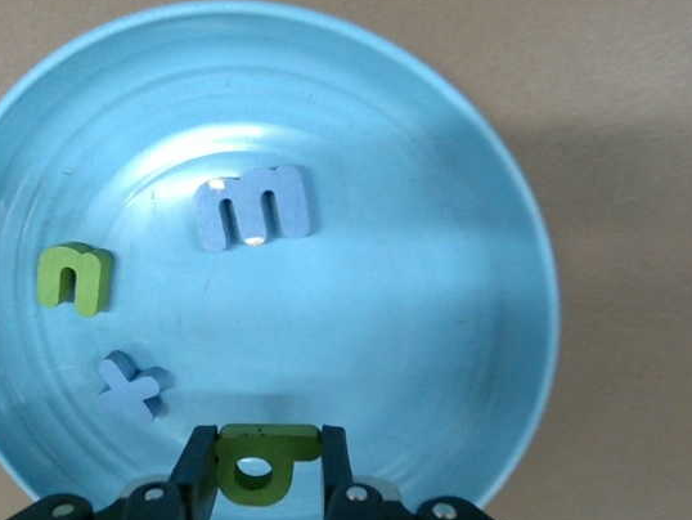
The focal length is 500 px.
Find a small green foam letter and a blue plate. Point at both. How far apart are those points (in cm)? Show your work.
Small green foam letter: pixel (70, 265), depth: about 17.3 cm
Blue plate: pixel (399, 325), depth: about 17.5 cm
Offset in the image plane: about 11.7 cm
Depth offset = 17.5 - 17.3 = 0.2 cm
Straight-line distance = sqrt(offset in the image plane^2 + depth offset^2) = sqrt(11.7^2 + 0.2^2) = 11.7 cm
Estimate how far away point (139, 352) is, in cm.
18.8
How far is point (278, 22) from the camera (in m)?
0.134
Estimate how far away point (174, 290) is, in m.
0.180
